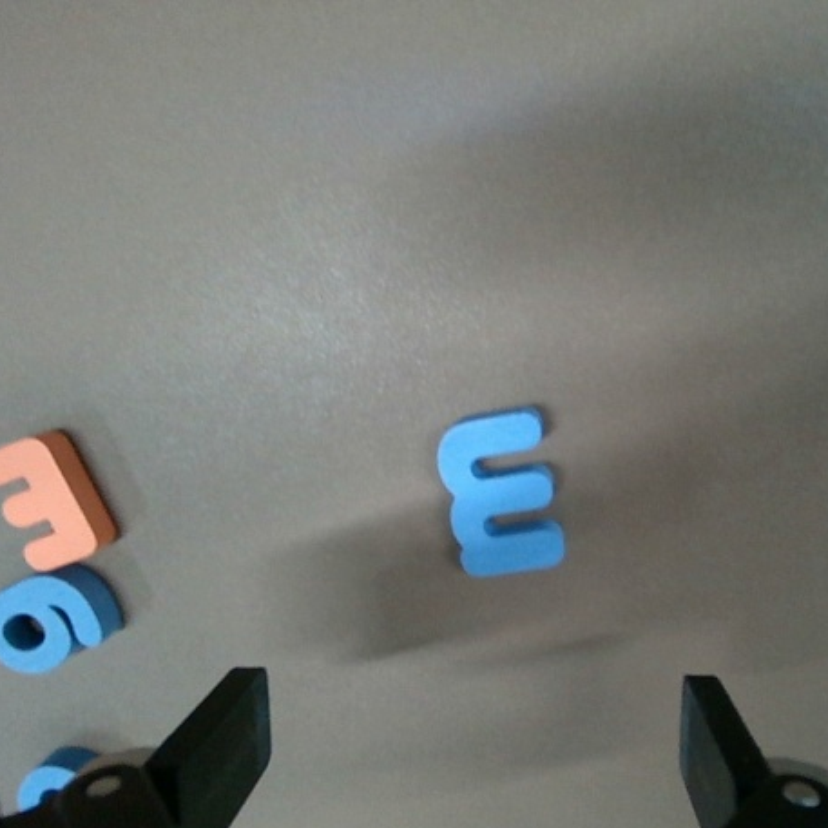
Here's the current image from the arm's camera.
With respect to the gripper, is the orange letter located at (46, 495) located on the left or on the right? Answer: left
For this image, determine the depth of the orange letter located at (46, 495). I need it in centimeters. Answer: around 16.7 cm
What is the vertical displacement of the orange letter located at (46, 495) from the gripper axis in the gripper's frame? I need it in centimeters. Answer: up: 4.9 cm
